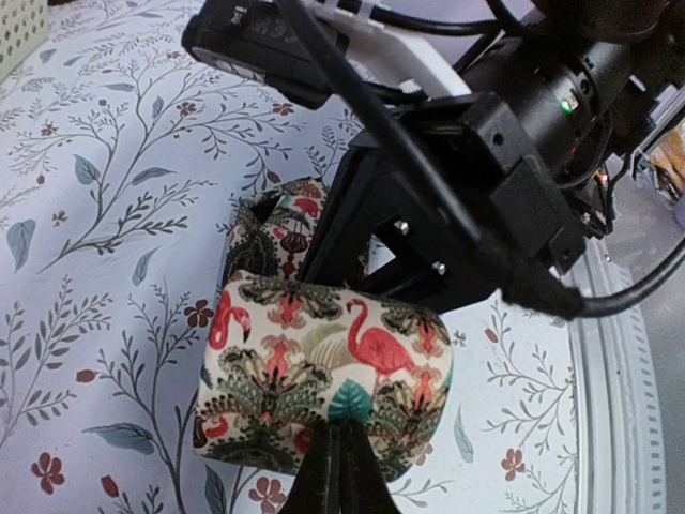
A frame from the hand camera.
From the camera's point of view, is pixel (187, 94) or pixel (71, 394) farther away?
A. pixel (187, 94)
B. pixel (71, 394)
A.
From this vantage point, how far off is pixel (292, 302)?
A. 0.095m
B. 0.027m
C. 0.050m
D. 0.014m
A.
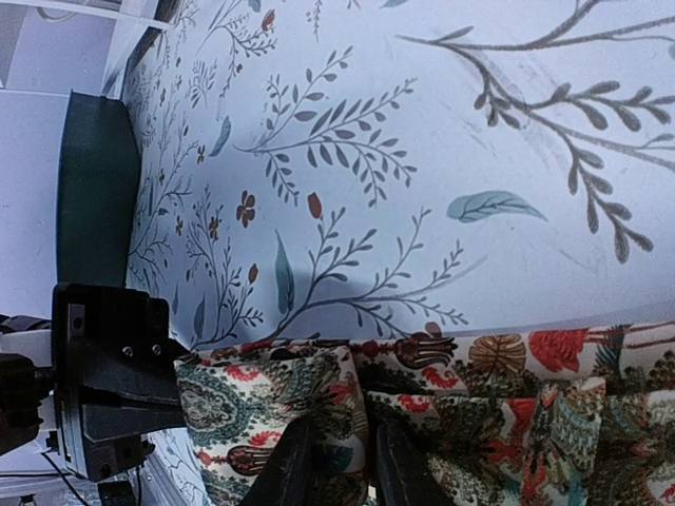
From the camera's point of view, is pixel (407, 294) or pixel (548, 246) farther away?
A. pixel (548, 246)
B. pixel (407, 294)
B.
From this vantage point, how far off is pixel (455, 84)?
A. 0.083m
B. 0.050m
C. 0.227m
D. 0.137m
A.
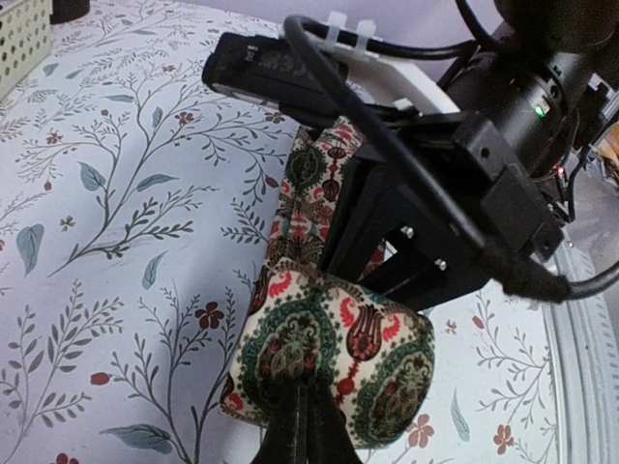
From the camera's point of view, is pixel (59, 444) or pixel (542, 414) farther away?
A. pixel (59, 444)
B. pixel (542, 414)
B.
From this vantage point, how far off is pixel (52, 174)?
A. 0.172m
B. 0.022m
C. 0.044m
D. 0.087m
A.
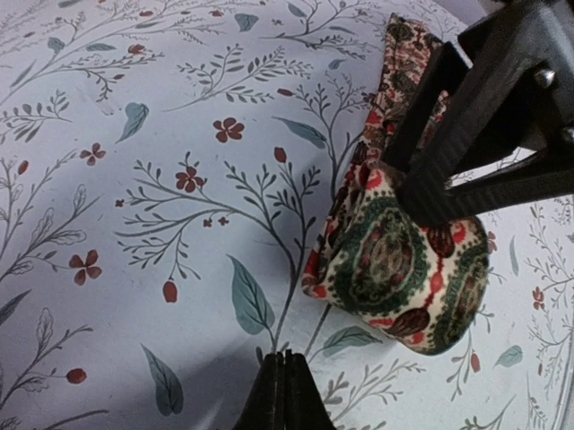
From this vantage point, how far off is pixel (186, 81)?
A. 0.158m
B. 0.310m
A.
